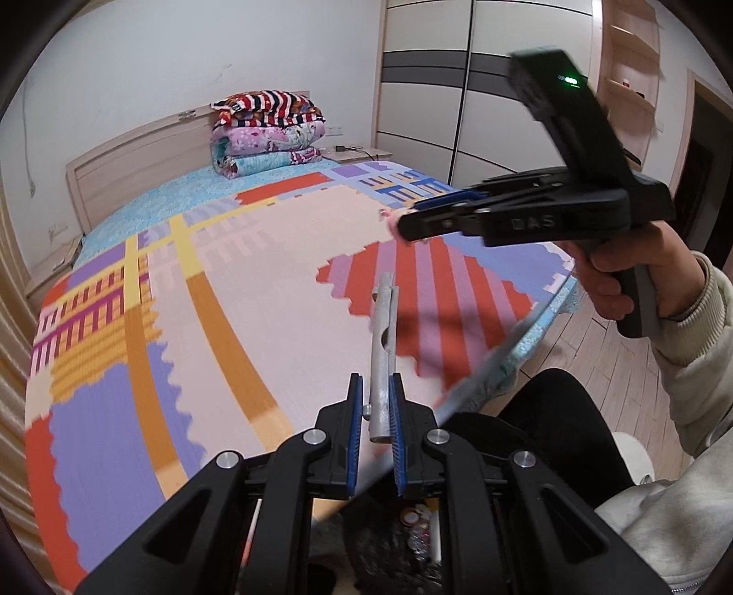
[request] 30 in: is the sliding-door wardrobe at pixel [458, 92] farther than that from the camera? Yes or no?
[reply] Yes.
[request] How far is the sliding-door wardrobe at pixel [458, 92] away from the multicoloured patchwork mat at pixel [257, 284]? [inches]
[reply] About 78.5 in.
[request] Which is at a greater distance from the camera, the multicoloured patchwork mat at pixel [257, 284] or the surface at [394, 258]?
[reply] The surface at [394, 258], I'd say.
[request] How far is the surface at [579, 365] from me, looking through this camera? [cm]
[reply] The camera is 114.8 cm from the surface at [579, 365].
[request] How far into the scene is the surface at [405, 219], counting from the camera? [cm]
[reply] The camera is 17.7 cm from the surface at [405, 219].
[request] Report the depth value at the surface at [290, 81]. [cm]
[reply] Depth: 142.7 cm.
